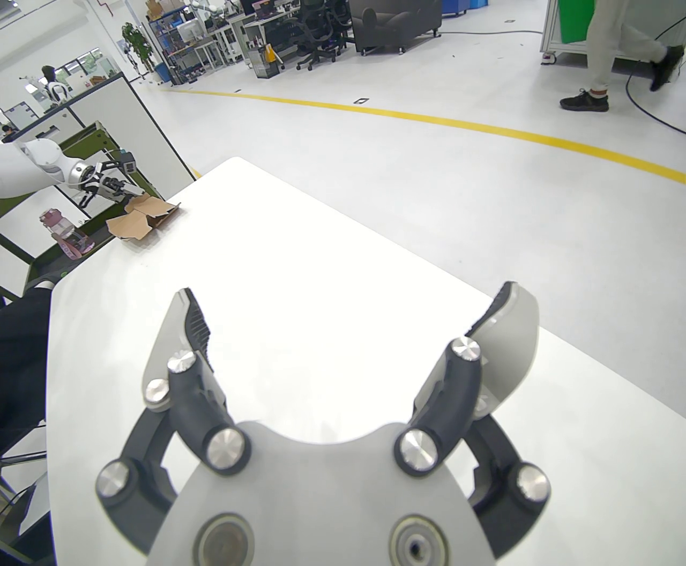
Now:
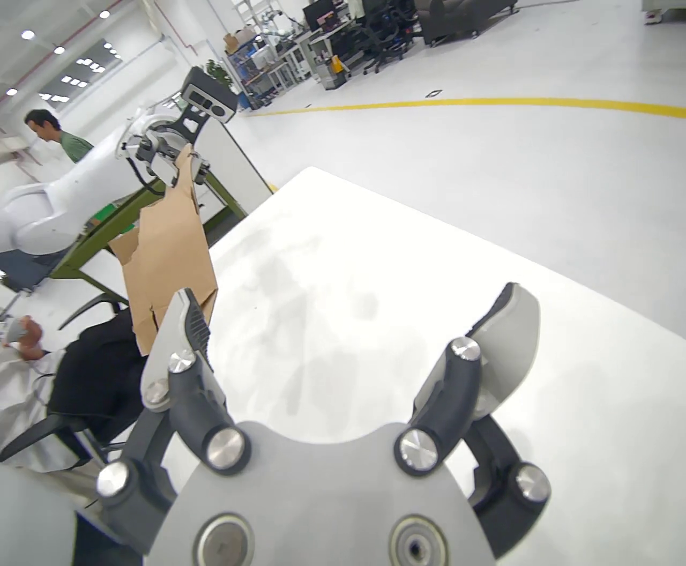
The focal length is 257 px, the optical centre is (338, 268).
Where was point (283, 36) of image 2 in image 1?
[214, 13]
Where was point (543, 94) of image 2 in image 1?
[454, 116]
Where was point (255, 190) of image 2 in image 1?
[175, 173]
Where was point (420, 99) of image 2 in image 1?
[349, 104]
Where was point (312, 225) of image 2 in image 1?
[237, 217]
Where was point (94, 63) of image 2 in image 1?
out of view
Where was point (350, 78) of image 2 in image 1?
[283, 70]
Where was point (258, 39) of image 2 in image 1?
[186, 11]
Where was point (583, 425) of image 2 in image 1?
hidden
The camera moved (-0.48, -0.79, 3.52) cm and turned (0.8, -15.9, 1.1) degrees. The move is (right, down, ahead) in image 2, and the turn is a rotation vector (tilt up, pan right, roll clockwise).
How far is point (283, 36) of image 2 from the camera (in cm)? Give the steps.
In image 1: (214, 13)
Lens distortion: too large to triangulate
Depth by eye: about 301.2 cm
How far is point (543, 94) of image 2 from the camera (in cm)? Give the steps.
In image 1: (454, 116)
Lens distortion: too large to triangulate
Depth by eye: about 148.1 cm
